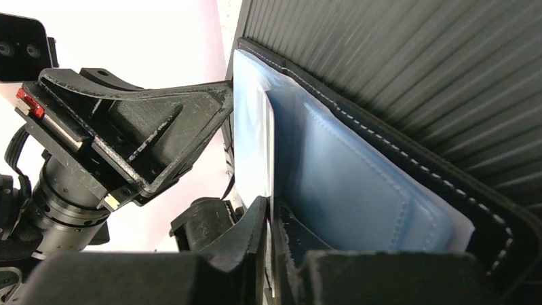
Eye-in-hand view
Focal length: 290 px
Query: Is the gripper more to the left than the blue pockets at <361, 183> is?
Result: yes
